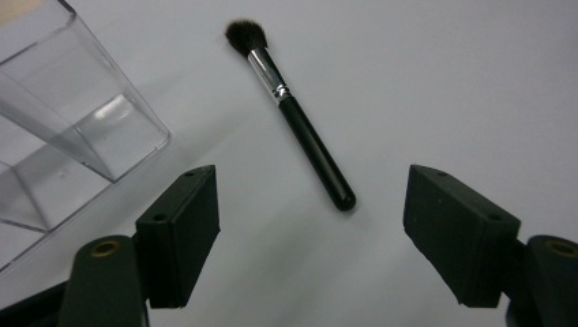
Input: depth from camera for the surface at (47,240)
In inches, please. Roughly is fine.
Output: 7in
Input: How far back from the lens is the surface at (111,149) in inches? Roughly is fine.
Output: 8in
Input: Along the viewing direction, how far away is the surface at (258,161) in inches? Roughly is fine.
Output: 8in
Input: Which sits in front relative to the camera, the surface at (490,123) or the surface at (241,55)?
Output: The surface at (490,123)
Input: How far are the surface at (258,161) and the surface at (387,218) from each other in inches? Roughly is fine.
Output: 3in
